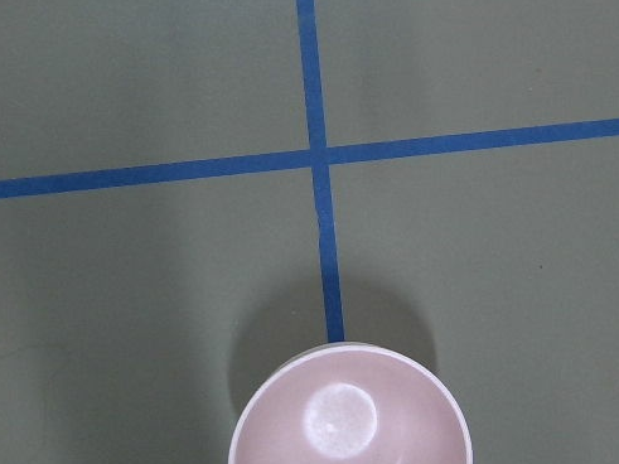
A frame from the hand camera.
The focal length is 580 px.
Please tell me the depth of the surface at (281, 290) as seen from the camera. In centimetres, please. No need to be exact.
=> roughly 34 centimetres
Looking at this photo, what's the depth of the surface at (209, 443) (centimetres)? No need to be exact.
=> roughly 35 centimetres
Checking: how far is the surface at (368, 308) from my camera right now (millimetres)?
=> roughly 348 millimetres
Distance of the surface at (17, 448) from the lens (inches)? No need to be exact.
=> roughly 13 inches
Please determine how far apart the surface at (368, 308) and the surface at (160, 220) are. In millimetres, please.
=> roughly 132 millimetres
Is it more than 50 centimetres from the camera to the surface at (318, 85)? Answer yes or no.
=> no
